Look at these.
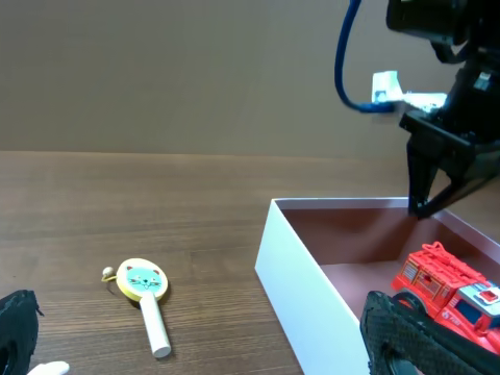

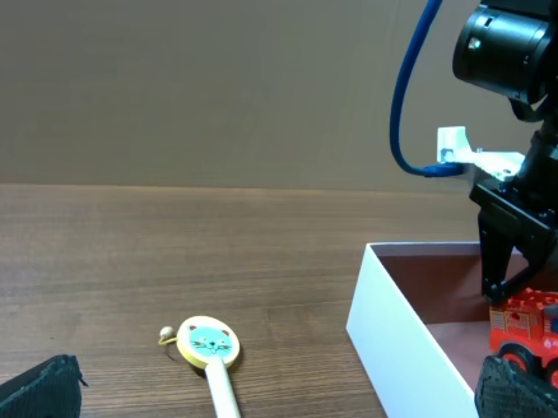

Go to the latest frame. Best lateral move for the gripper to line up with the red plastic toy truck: right.
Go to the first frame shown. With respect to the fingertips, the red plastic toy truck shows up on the right side of the frame.
